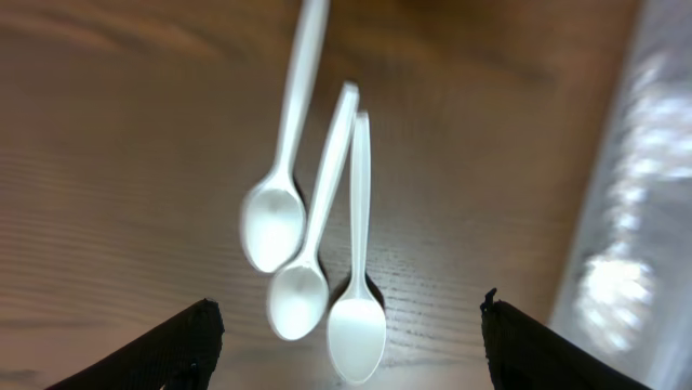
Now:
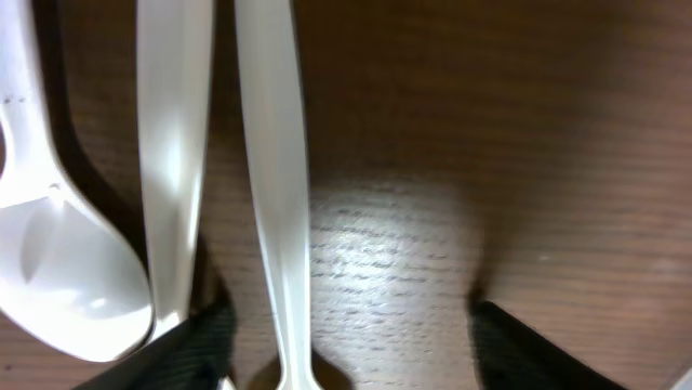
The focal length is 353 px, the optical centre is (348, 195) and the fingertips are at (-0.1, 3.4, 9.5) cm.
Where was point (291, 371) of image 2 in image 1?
[356, 279]
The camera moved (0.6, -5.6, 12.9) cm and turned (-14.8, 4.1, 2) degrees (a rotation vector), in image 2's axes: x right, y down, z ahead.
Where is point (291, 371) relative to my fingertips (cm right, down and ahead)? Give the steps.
In image 1: (356, 279)
Lens distortion: small
Corrected for the turn = (356, 279) rotated by (14.8, -4.1, -2) degrees = (332, 186)
Parallax in y = 186 − 371 = -185 px
Pixels from centre = 186 − 195 = -9 px
Depth = (focal length × move down − pixels from centre × move ahead) / parallax = (353 × (-5.6) − (-9) × 12.9) / (-185) = (-1976.8 − (-116.1)) / (-185) = -1860.7 / (-185) = 10.1 cm
Right of the camera = (x − centre x) × depth / focal length = (291 − 348) × 10.1 / 353 = -1.6 cm
Down from the camera = (y − centre y) × depth / focal length = (371 − 195) × 10.1 / 353 = 5.0 cm
From the fingertips = (right, down, depth) − fingertips = (-1.6, 5.0, 10.1) − (-0.1, 3.4, 9.5) = (-1.5, 1.6, 0.6) cm
Between the fingers? maybe
